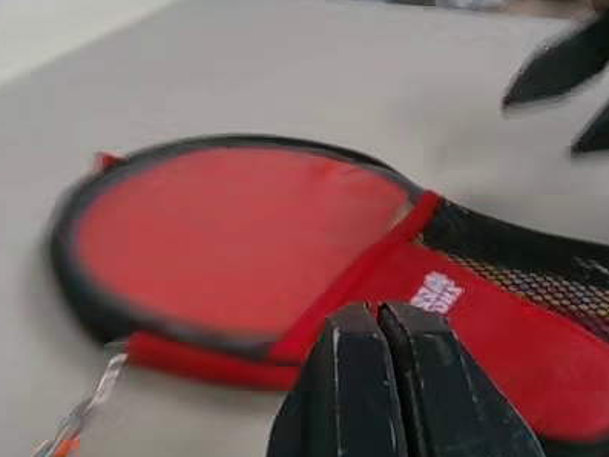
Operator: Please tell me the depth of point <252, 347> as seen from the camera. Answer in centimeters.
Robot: 21 cm.
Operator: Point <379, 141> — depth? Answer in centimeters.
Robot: 37 cm.
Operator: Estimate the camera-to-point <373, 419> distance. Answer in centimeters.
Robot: 6 cm.
